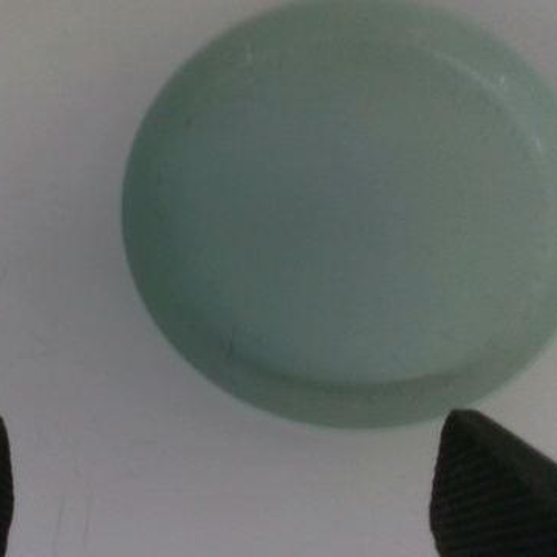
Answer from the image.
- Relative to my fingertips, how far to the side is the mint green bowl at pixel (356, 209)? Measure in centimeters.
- Right by 6.7 cm
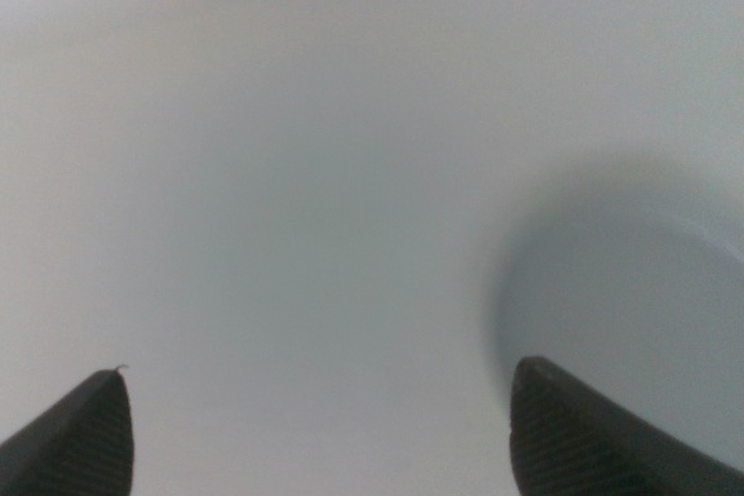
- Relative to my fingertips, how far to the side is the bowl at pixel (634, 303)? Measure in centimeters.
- Right by 18.9 cm
